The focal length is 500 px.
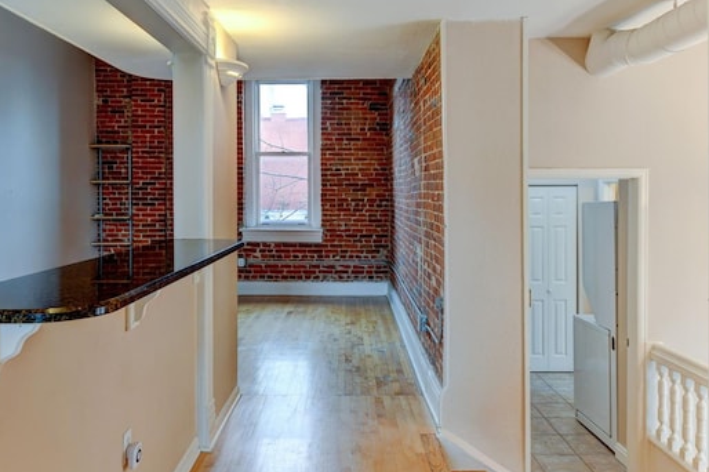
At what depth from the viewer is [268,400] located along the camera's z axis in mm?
3334

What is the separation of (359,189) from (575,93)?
3834 millimetres

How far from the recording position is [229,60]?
2.86 m

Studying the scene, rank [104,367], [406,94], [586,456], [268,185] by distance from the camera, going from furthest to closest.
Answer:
[268,185], [406,94], [586,456], [104,367]

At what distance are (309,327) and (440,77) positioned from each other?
3133mm

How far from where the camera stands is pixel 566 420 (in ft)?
14.5

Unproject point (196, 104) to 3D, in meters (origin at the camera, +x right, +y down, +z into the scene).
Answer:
(-0.82, -0.68, 2.55)

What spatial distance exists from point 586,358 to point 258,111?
4863mm

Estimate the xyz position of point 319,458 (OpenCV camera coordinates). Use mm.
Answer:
(-182, 1141, 2609)

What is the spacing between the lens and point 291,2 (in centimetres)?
252

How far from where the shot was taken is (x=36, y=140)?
470 cm

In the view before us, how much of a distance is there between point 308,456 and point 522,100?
7.49ft

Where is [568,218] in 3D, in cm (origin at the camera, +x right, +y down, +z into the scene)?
(234, -19, 553)

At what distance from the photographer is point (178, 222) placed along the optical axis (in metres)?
2.55

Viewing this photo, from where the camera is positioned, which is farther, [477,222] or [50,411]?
[477,222]

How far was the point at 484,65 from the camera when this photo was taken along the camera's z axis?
113 inches

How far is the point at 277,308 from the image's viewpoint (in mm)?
6103

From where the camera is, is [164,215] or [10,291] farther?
[164,215]

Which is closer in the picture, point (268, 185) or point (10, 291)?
point (10, 291)

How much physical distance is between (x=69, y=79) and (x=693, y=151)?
5.90 meters

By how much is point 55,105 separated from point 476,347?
4865 mm

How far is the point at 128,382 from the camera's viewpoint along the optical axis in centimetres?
182

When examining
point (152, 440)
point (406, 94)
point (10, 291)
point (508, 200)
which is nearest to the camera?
point (10, 291)
